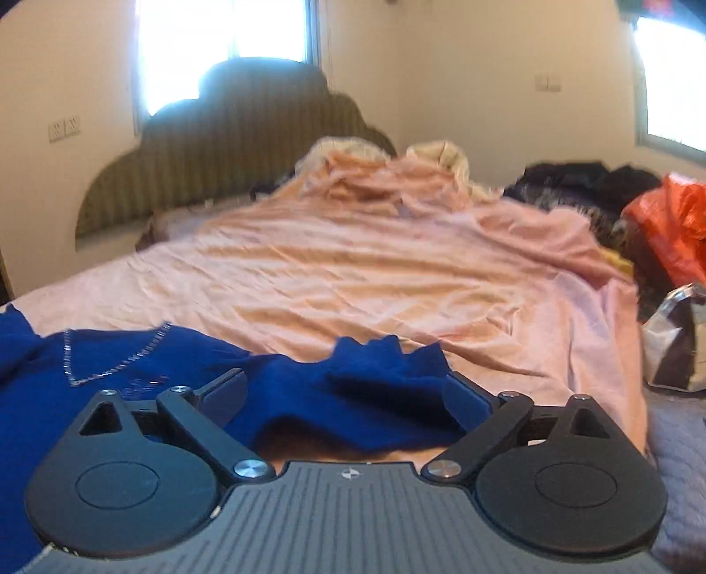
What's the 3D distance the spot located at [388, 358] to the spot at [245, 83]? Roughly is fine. 1.73 meters
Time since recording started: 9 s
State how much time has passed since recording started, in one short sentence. 9 seconds have passed since recording started.
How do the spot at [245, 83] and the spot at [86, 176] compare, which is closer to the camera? the spot at [86, 176]
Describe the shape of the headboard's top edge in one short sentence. The headboard's top edge is curved and scalloped, rising to a rounded peak in the middle.
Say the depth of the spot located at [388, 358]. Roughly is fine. 0.28 meters
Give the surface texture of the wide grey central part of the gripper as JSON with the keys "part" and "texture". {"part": "wide grey central part of the gripper", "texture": "ridged"}
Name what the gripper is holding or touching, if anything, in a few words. Possibly the blue garment
